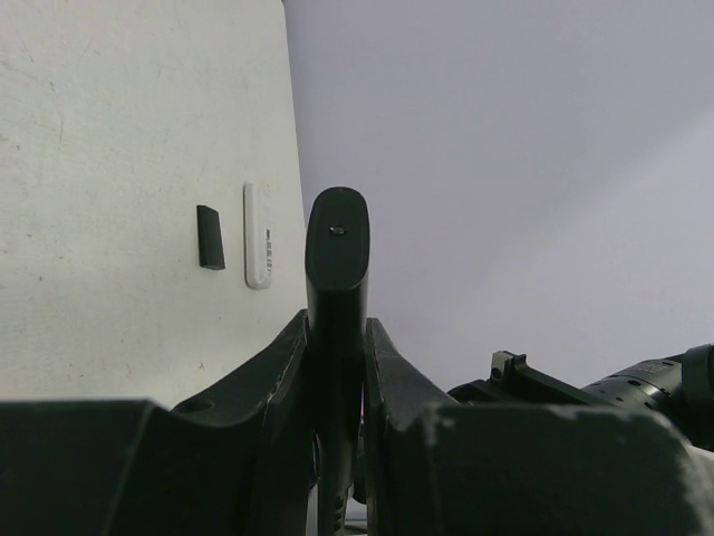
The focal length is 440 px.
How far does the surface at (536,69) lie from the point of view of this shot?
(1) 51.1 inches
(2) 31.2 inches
2
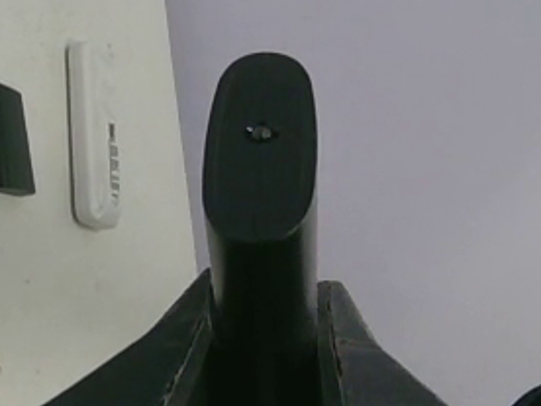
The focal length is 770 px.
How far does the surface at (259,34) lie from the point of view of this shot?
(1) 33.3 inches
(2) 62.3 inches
1
